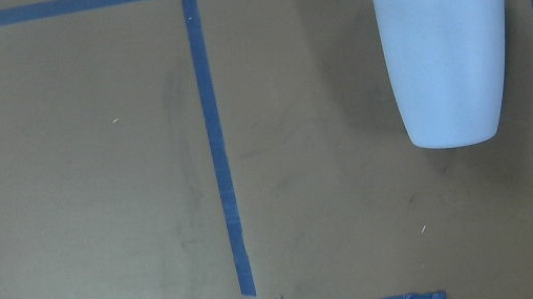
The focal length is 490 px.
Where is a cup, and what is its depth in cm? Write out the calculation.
Position in the image: (439, 3)
Endpoints: (385, 61), (504, 41)
Size in pixels = √((504 − 385)² + (61 − 41)²) = 121 px
True size ≈ 7.2 cm
Depth = focal length × true size / size in pixels = 490 × 7.2 / 121 = 29.2 cm
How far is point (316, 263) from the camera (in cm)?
34.2
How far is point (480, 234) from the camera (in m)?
0.35
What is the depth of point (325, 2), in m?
0.33
